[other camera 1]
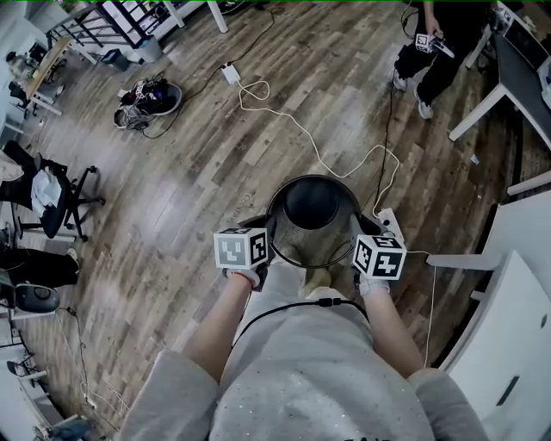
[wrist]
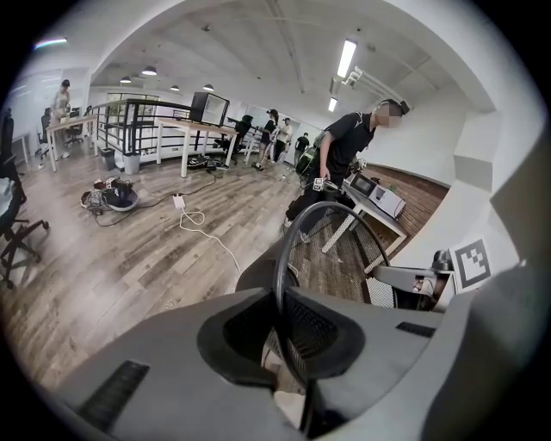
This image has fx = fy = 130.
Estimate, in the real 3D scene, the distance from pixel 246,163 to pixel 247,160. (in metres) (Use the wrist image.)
~0.08m
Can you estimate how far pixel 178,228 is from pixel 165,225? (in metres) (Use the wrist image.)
~0.12m
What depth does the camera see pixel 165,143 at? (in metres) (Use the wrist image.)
~1.74m
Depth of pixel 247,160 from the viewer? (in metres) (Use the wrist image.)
~3.24m
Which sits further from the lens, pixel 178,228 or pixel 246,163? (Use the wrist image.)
Pixel 246,163
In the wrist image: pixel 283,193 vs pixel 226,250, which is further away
Pixel 283,193
